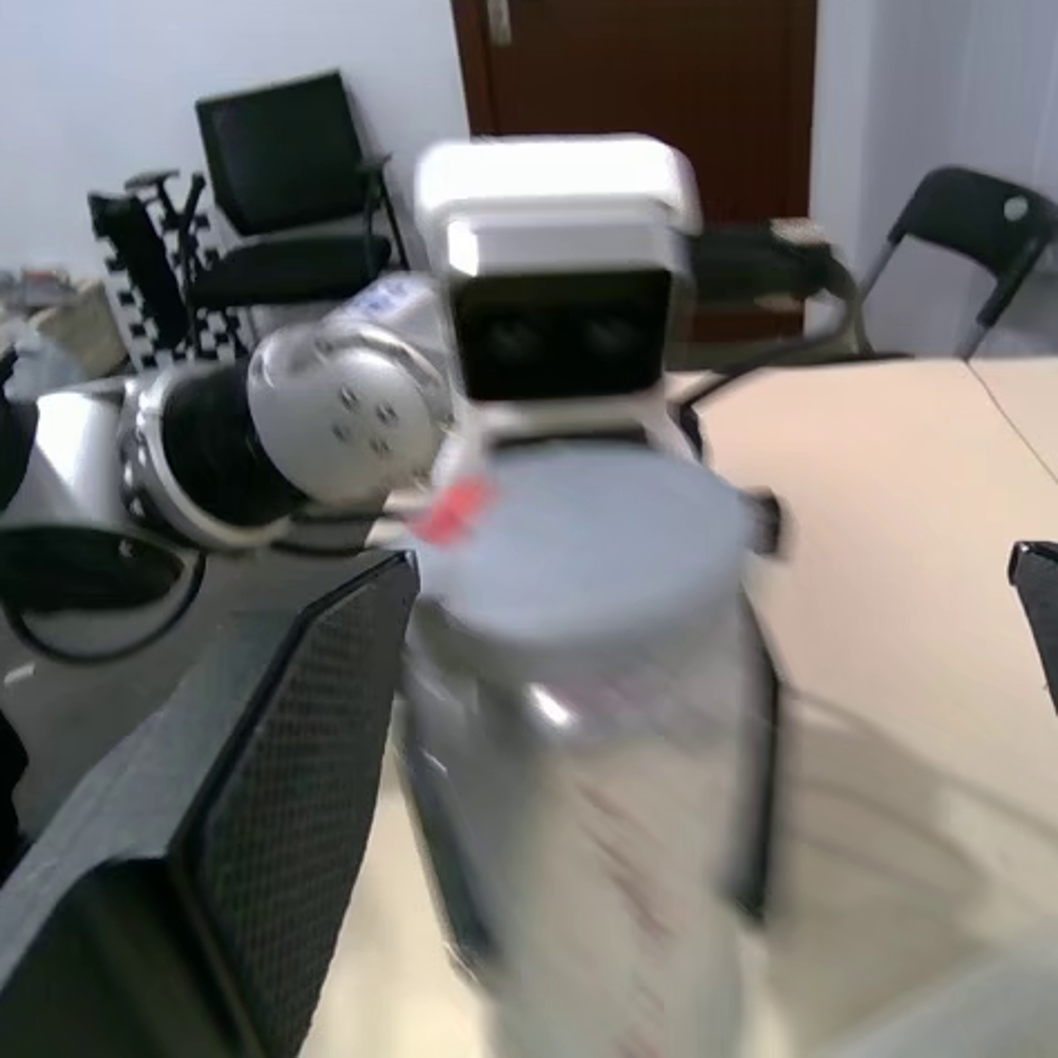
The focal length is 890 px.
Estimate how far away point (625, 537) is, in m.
0.117
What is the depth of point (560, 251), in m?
0.147
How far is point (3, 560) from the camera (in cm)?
29.7
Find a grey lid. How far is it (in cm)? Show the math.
Pixel: (602, 549)
Edges: (427, 591), (745, 510)
Span in the image = sqrt((745 - 427)**2 + (591 - 510)**2) = 328 px
True span ~ 4.5 cm
Distance = focal length * true span / span in the image = 890 * 4.5 / 328 = 12.2 cm
